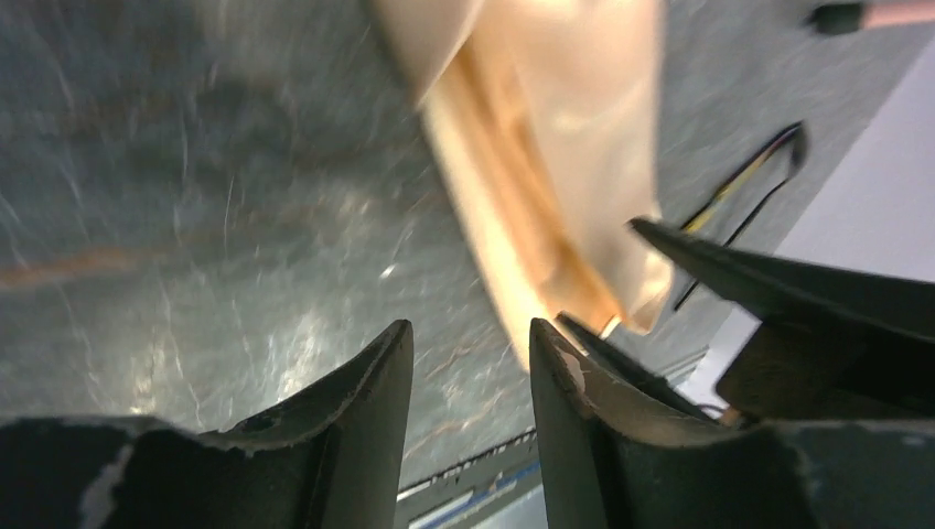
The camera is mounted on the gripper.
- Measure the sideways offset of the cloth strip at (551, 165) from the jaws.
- Close to 0.030 metres right.
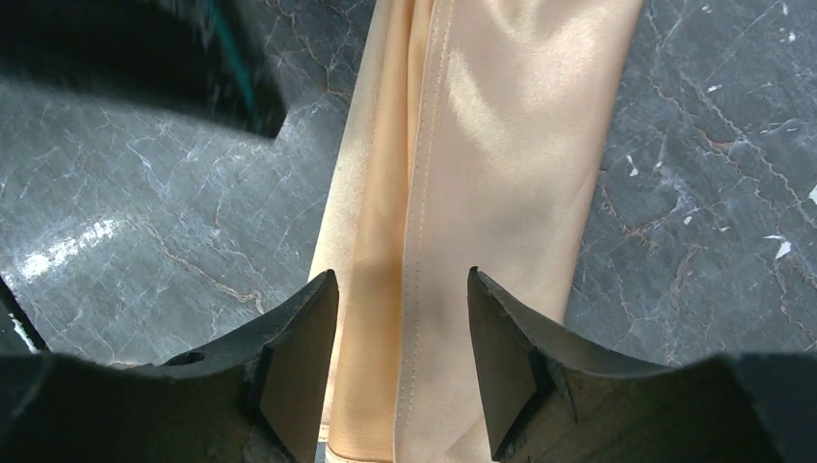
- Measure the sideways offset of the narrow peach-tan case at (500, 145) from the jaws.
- Close to 0.038 metres right.
